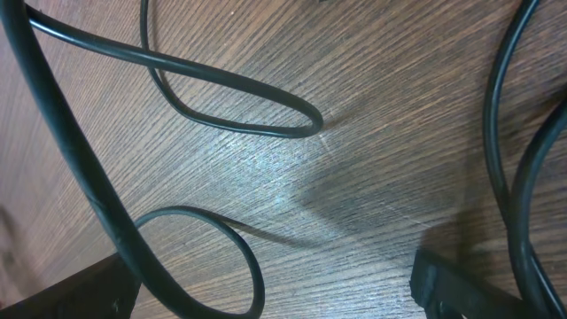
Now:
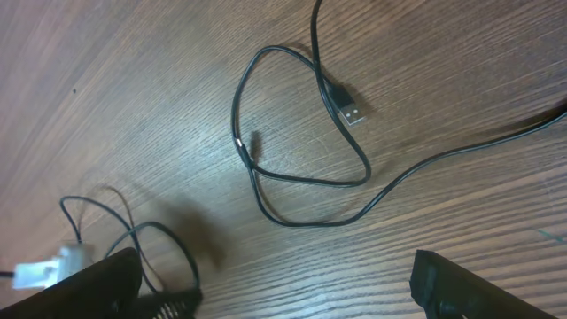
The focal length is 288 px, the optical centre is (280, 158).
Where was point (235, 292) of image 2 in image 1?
out of view
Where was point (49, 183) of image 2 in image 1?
[32, 174]
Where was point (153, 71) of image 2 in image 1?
out of view
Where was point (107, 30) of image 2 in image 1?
out of view
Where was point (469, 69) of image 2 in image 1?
out of view
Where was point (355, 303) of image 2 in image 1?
out of view
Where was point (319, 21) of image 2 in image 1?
out of view
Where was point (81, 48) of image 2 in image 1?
out of view
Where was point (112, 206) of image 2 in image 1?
hidden
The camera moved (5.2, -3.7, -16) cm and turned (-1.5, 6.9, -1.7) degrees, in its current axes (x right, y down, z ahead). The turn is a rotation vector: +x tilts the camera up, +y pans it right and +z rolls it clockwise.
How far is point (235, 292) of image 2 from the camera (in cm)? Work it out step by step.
Same point in image 1: out of view, so can't triangulate
Estimated depth ≈ 29.5 cm
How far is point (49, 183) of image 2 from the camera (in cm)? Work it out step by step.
Same point in image 1: (32, 174)
Lens distortion: small
Corrected for the turn = (32, 174) rotated by (1.5, -6.9, 1.7) degrees = (-36, 159)
Shift in x = -36 - 49 = -85 px
Pixels from centre = -36 - 280 = -316 px
Depth = (focal length × move right - pixels from centre × move ahead) / shift = (288 × 5.2 - (-316) × (-16)) / (-85) = (1497.6 - 5056) / (-85) = -3558.4 / (-85) = 41.9 cm
